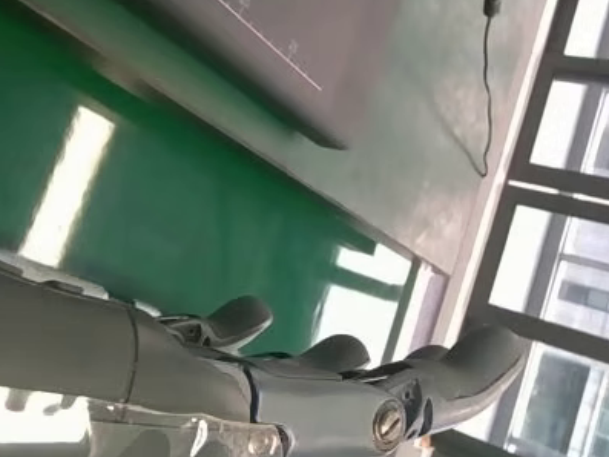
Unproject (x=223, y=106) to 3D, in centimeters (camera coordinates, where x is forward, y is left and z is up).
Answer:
(36.8, 4.5, 6.8)

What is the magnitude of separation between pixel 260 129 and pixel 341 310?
0.747 feet

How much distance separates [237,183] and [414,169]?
0.729 feet

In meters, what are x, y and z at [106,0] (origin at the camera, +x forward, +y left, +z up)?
(0.286, 0.086, 0.099)

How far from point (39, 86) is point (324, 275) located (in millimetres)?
297

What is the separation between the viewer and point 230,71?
343 millimetres

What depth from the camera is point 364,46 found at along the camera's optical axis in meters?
0.410

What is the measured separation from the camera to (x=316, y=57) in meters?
0.375

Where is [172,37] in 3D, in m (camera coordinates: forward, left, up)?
(0.317, 0.063, 0.092)

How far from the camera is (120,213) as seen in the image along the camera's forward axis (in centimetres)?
35.1

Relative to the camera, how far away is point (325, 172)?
47.2 centimetres

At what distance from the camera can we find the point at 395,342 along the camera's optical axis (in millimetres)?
695

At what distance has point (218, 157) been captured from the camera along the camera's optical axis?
400 millimetres

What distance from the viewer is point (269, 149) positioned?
414mm

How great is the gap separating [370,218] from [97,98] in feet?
0.927

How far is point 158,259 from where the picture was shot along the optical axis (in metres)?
0.384

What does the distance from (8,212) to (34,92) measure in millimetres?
54

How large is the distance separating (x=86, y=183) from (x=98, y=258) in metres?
0.042
